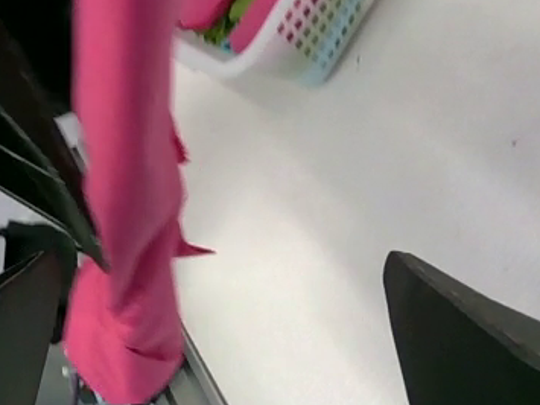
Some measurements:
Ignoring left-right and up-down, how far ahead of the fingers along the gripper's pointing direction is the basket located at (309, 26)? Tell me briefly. About 11.6 inches along the axis.
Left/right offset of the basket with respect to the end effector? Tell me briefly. Around 2.5 inches to the right.
